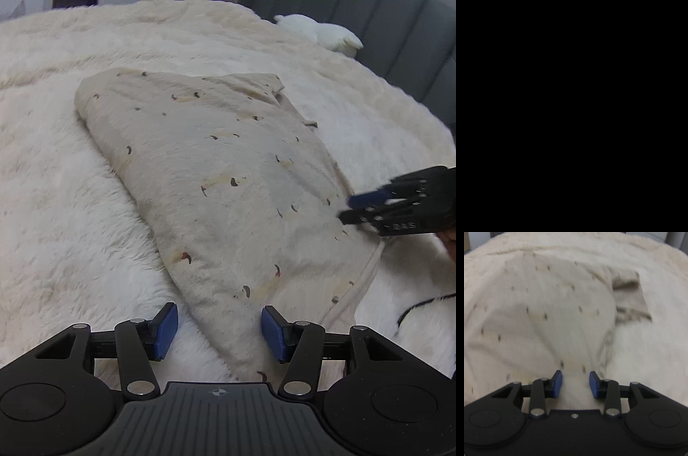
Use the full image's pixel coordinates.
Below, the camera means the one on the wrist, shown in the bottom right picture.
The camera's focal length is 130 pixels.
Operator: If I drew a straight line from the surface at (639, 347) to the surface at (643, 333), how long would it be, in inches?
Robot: 1.3 inches
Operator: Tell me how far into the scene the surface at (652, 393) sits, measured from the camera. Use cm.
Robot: 7.4 centimeters
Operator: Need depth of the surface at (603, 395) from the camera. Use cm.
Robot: 9.8 centimeters
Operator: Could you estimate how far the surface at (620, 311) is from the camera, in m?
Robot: 0.220 meters
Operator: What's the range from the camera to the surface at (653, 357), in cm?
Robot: 17.9 centimeters
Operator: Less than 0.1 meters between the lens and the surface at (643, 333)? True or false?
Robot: false
